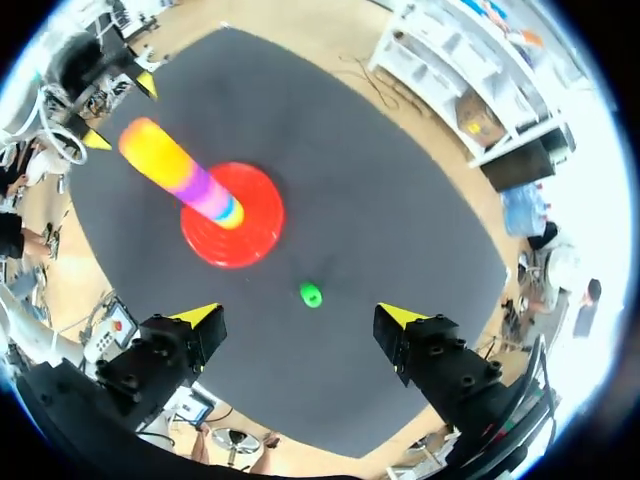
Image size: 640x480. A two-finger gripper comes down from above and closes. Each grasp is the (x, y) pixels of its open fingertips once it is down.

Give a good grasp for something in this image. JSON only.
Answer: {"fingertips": [[297, 300], [322, 286]]}

